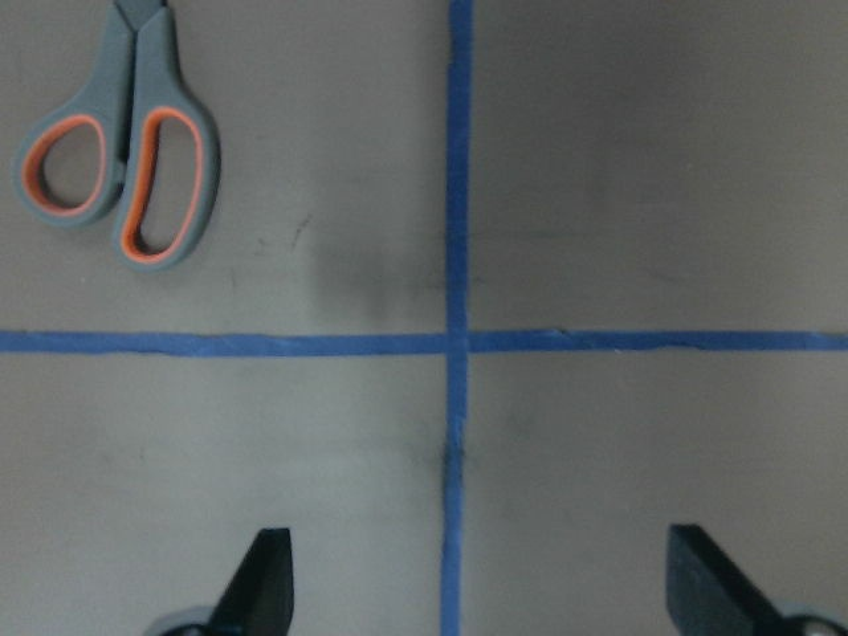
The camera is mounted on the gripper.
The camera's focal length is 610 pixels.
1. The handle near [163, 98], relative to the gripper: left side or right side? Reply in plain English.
Should be left.
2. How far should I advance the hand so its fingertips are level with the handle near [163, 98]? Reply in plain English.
Estimated 10.9 cm.
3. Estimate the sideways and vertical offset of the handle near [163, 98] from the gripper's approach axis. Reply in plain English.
Move 12.2 cm to the left and 13.9 cm up.
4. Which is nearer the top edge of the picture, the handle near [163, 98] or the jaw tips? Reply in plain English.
The handle near [163, 98] is closer to the top edge than the jaw tips.
